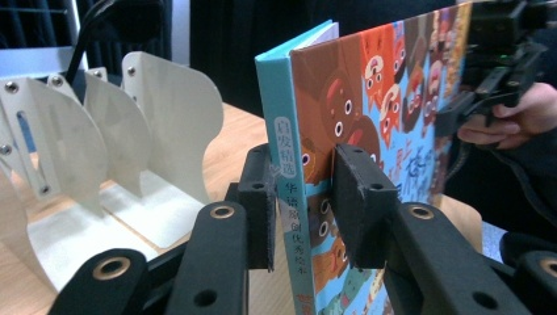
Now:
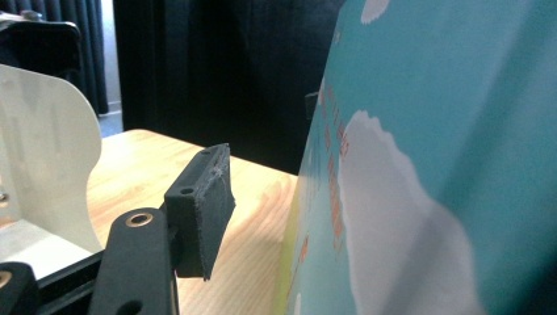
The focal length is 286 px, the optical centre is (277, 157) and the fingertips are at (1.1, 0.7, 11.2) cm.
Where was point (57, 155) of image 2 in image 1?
[172, 121]
